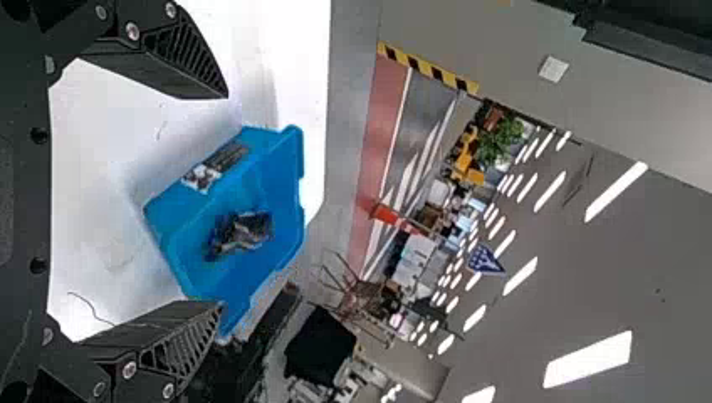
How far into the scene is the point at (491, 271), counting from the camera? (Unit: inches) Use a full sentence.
Along the camera's viewing axis, the point at (491, 271) is 179.7 inches out.
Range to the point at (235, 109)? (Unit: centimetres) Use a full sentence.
The range from the camera to the point at (235, 109) is 47.4 centimetres.
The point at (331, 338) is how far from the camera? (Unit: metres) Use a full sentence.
The z-distance from the camera to the point at (331, 338) is 4.634 metres.
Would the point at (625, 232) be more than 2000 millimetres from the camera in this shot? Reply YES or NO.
YES
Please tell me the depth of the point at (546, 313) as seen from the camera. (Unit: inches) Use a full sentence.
The estimated depth of the point at (546, 313) from the camera is 171.1 inches.
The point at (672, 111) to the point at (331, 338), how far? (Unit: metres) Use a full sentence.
Measured in 3D, the distance from the point at (672, 111) to the point at (331, 338) is 4.047 metres.
